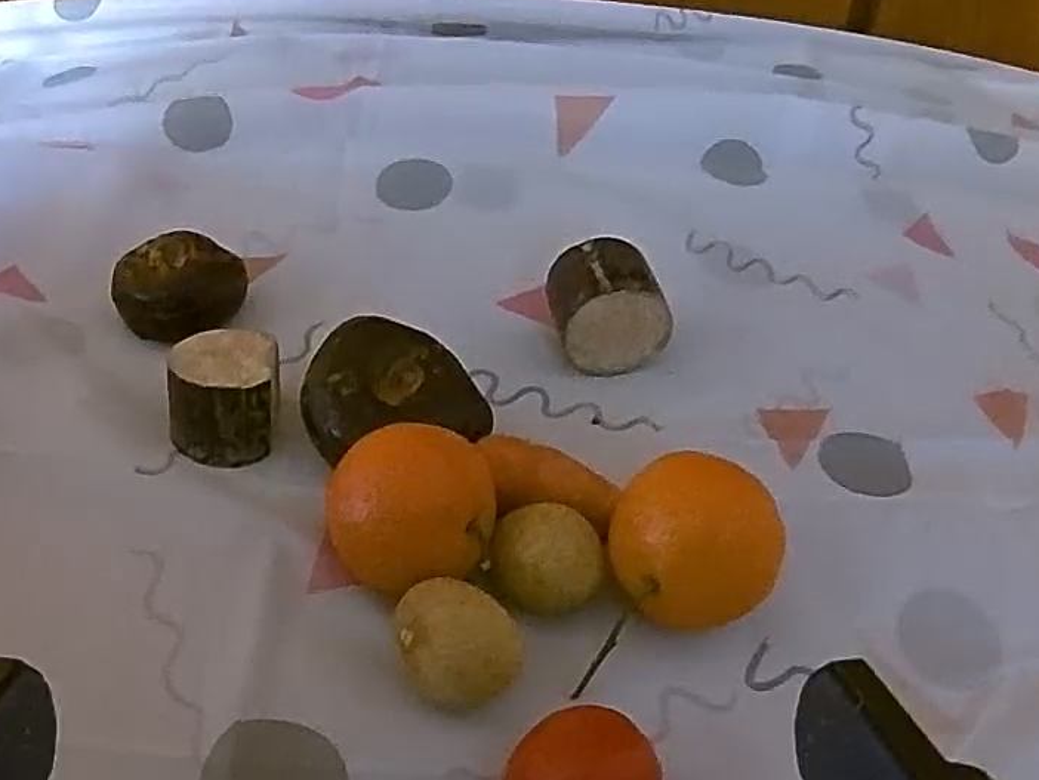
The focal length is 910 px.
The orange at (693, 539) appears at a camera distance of 0.185 m.
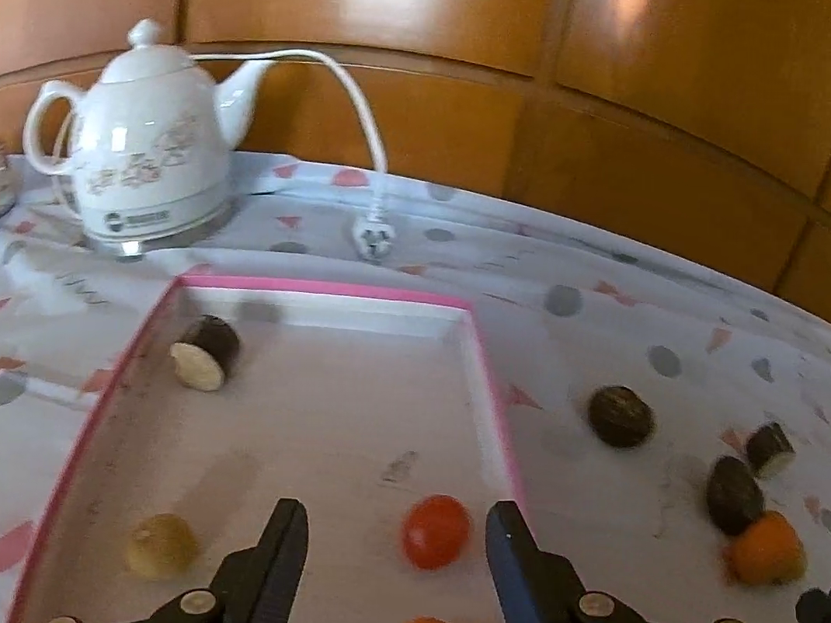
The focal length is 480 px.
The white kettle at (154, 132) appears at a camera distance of 0.293 m.
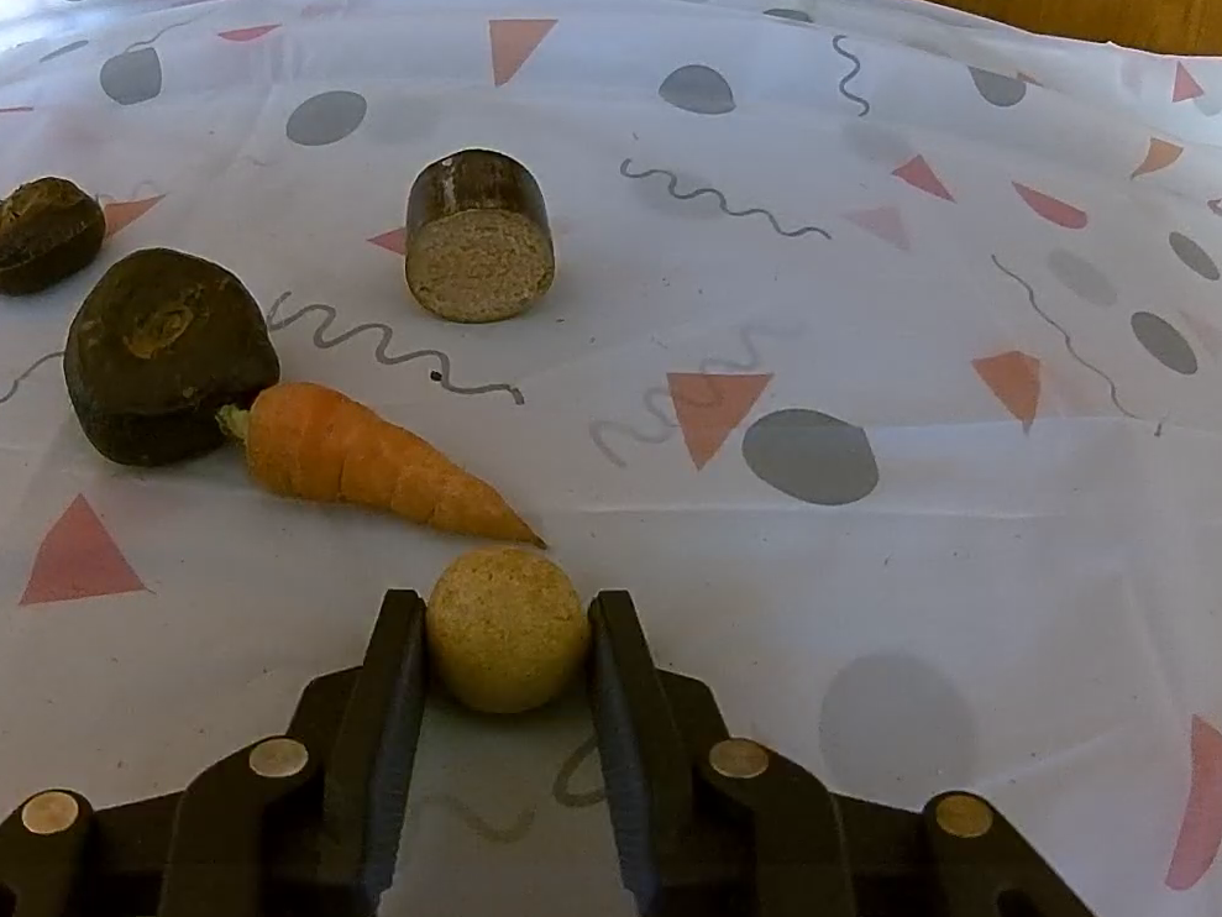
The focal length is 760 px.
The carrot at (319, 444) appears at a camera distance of 0.134 m.
